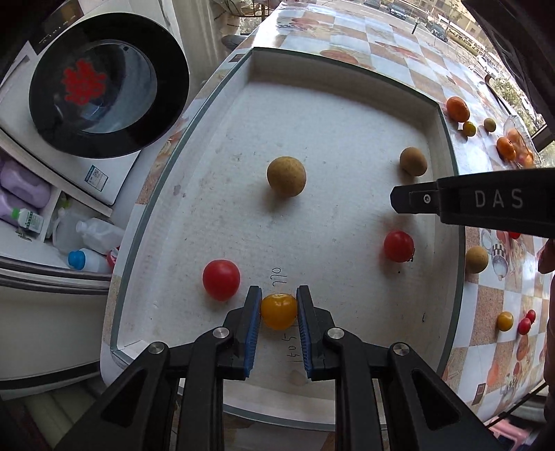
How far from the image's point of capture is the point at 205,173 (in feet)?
0.503

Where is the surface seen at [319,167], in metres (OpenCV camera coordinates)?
(0.030, -0.053, 0.155)

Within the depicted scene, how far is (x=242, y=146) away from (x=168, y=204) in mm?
74

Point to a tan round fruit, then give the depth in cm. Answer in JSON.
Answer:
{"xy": [286, 176], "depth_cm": 12.8}

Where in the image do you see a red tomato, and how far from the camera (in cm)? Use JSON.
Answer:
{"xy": [221, 279], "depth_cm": 11.6}

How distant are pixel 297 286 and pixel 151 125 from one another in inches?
24.46

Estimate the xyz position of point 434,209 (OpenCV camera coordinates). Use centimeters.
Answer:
(8.9, -1.6, 9.8)

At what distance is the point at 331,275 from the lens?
0.442ft

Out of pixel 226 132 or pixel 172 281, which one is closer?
pixel 172 281

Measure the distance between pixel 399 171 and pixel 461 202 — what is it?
0.328 ft

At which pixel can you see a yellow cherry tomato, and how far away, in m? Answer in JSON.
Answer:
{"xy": [278, 311], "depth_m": 0.112}

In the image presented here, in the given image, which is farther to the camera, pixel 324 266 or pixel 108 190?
pixel 108 190

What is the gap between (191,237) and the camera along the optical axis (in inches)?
5.52

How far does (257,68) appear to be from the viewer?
7.10 inches

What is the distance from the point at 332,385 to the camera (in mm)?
116

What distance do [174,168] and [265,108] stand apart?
0.104 meters

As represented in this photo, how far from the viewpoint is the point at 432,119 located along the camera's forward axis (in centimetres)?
16.4

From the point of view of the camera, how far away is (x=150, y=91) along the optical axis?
0.391 meters

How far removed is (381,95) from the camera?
0.572ft

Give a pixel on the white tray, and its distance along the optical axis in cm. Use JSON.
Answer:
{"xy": [333, 83], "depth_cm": 18.1}
